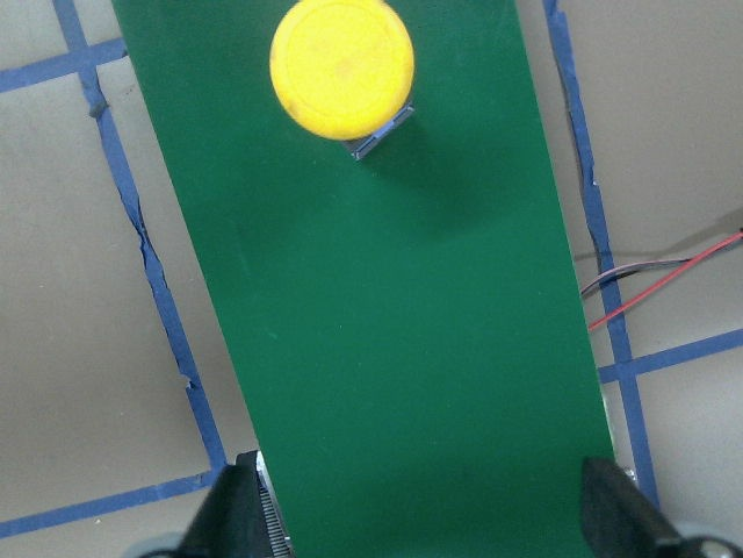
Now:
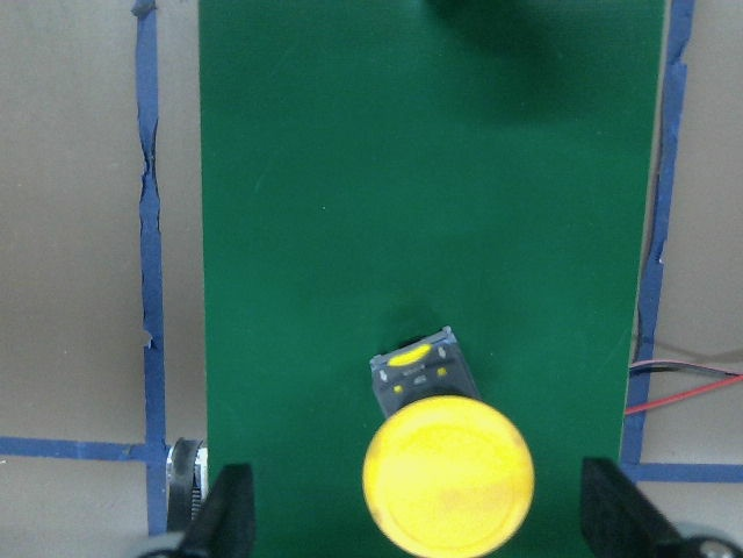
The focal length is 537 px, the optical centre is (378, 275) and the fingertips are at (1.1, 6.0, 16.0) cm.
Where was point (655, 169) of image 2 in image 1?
[565, 107]
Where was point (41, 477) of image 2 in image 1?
[133, 525]
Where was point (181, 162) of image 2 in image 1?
[168, 226]
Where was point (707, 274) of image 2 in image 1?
[637, 182]
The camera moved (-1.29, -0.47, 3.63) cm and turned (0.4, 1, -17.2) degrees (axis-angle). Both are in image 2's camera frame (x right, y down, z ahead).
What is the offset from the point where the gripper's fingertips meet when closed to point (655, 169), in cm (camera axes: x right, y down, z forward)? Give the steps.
In image 1: (565, 107)
Lens distortion: small
With the camera's turn undone = (565, 107) rotated by (-0.4, -1, 17.2) degrees = (595, 173)
Disparity in x = 595 - 655 = -60 px
Pixels from centre = 595 - 378 = 217 px
Depth = (focal length * move right - pixels from centre * move ahead) / disparity = (537 * (-1.29) - 217 * 3.63) / (-60) = (-692.73 - 787.71) / (-60) = -1480.44 / (-60) = 24.7 cm
Right of the camera = (x - centre x) * depth / focal length = (655 - 378) * 24.7 / 537 = 12.7 cm
Down from the camera = (y - centre y) * depth / focal length = (169 - 275) * 24.7 / 537 = -4.9 cm
From the fingertips = (right, down, depth) - fingertips = (12.7, -4.9, 24.7) - (1.1, 6.0, 16.0) = (11.6, -10.9, 8.7) cm
Between the fingers? no
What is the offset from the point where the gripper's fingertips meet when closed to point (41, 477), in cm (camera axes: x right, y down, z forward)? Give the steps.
In image 1: (133, 525)
Lens distortion: small
With the camera's turn undone = (133, 525) rotated by (-0.4, -1, 17.2) degrees = (56, 446)
Disparity in y = 446 - 477 = -31 px
Pixels from centre = 446 - 275 = 171 px
Depth = (focal length * move down - pixels from centre * move ahead) / disparity = (537 * (-0.47) - 171 * 3.63) / (-31) = (-252.39 - 620.73) / (-31) = -873.12 / (-31) = 28.2 cm
Right of the camera = (x - centre x) * depth / focal length = (41 - 378) * 28.2 / 537 = -17.7 cm
Down from the camera = (y - centre y) * depth / focal length = (477 - 275) * 28.2 / 537 = 10.6 cm
From the fingertips = (right, down, depth) - fingertips = (-17.7, 10.6, 28.2) - (1.1, 6.0, 16.0) = (-18.8, 4.6, 12.2) cm
Between the fingers? no
